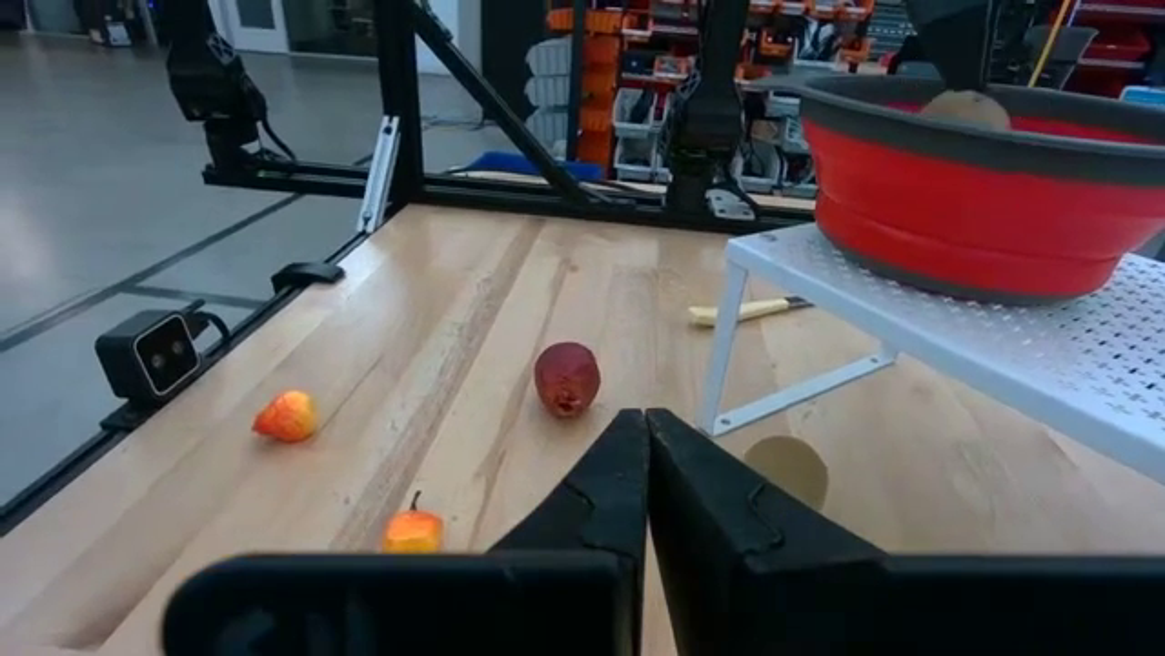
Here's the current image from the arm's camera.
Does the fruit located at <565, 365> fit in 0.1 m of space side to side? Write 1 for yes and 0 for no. 1
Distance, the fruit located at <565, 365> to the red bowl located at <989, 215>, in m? 0.244 m
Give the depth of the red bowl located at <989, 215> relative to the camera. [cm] 23.9 cm
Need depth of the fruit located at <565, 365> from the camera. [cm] 38.9 cm
